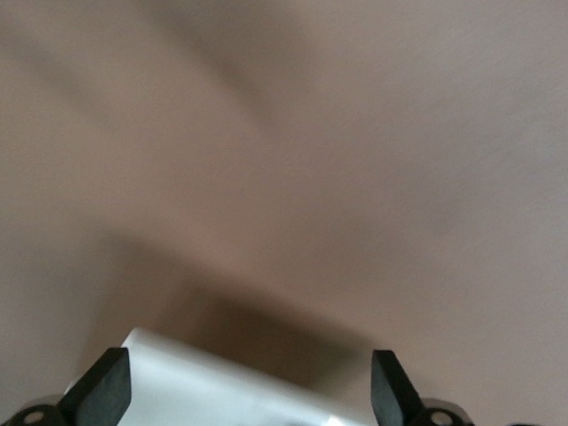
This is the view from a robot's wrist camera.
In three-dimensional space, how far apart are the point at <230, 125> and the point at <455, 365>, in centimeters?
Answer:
29.0 cm.
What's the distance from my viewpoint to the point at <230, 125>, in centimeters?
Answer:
23.7 cm.
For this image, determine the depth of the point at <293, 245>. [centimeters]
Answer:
29.0 cm.
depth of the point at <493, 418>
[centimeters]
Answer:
41.5 cm.
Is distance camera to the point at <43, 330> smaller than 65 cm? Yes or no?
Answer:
Yes.
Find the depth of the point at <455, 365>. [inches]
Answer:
14.3 in.
